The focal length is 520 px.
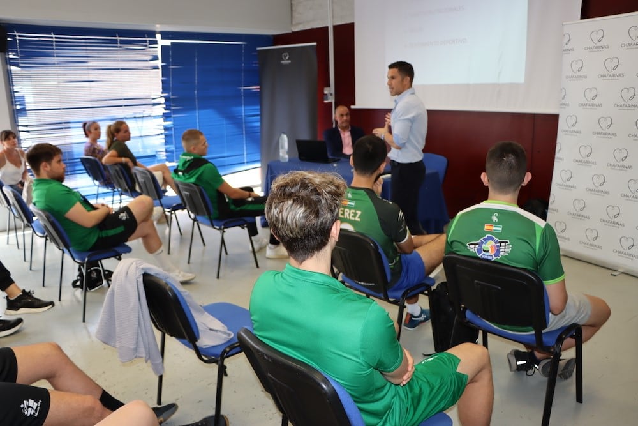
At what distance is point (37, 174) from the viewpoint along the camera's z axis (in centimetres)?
330

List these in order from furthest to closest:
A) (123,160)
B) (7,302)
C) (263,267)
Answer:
(123,160), (263,267), (7,302)

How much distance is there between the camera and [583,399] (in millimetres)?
2410

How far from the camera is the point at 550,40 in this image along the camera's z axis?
168 inches

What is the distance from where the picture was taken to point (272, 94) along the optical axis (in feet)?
24.3

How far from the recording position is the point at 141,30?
263 inches

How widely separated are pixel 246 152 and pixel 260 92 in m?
0.96

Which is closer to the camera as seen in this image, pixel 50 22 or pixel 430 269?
pixel 430 269

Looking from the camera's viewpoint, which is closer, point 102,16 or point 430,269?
point 430,269

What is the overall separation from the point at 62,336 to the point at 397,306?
215 centimetres

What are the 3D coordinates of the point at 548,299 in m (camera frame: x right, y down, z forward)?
(0.88, 0.33, 1.99)

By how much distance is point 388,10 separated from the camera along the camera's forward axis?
5.78 m

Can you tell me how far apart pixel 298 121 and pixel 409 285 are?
4.73 meters

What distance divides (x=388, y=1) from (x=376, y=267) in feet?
13.9

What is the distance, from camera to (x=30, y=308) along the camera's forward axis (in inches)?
139

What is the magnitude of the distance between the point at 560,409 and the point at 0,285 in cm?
343

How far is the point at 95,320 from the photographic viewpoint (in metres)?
3.41

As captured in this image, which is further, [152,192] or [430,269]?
[152,192]

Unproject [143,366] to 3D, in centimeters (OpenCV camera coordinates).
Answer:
(-95, 83, 284)

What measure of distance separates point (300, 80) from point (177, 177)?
321 cm

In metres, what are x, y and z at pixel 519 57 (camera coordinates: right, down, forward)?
(1.75, -1.35, 4.54)

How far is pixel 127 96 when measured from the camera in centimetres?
673

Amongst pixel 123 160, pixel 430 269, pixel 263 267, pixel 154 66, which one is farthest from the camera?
pixel 154 66
